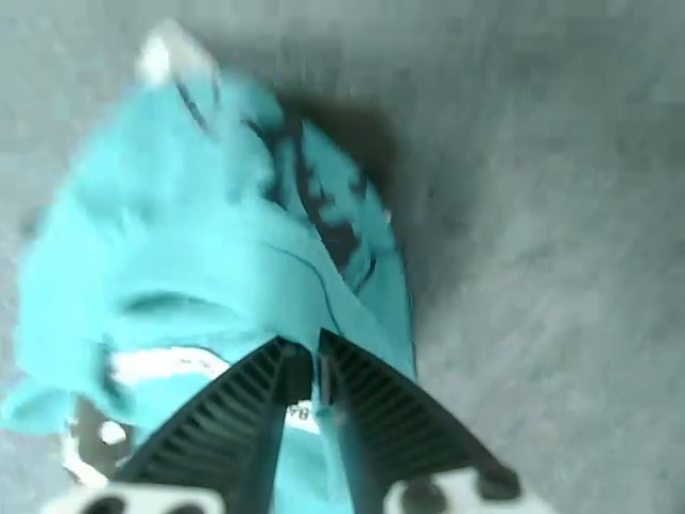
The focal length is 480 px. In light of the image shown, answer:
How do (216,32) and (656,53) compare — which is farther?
(216,32)

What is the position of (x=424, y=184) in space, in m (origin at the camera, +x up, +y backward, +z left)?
(0.037, -0.244, -0.042)

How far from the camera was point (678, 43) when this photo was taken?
8.27 inches

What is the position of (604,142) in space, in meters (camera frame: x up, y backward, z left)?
(0.053, -0.223, -0.121)

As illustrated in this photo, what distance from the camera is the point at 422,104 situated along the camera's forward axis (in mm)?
238

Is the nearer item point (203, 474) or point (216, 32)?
point (203, 474)

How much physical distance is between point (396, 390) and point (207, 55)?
0.729 ft

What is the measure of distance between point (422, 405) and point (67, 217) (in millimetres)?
180

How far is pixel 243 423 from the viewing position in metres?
0.094

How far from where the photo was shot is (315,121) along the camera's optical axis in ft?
0.824

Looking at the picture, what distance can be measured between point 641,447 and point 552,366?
0.058 m

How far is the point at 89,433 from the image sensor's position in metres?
0.229

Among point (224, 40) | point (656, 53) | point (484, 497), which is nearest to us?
point (484, 497)

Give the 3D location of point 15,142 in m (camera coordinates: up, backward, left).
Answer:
(0.070, -0.295, 0.199)

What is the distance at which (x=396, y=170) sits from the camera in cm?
24.7

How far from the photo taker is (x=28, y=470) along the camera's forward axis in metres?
0.342

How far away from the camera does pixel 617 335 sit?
23.7cm

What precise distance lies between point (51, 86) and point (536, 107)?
26.8 cm

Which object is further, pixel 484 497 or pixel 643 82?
pixel 643 82

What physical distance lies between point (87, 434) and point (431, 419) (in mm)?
200

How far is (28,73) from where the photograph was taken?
0.284 m

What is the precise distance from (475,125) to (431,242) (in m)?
0.061

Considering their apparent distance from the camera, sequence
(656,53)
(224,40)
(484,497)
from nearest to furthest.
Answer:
(484,497) → (656,53) → (224,40)
